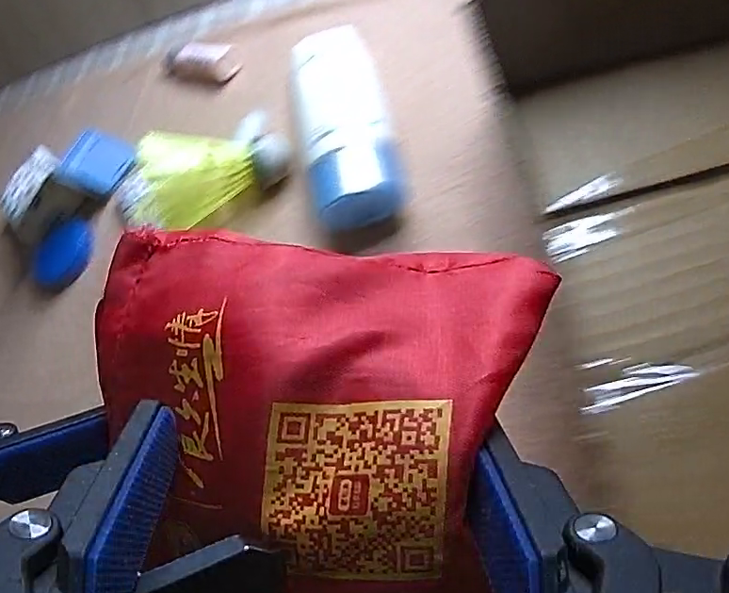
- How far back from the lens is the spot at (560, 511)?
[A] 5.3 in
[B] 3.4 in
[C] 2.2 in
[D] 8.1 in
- B
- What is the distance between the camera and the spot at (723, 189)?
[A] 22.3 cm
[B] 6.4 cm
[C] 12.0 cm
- A
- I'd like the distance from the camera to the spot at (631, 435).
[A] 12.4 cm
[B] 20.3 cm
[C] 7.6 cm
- B
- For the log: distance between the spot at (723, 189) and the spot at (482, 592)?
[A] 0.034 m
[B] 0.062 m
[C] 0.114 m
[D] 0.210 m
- D
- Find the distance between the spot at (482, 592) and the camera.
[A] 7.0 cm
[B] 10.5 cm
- B
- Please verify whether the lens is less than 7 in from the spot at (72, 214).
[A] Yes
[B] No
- B
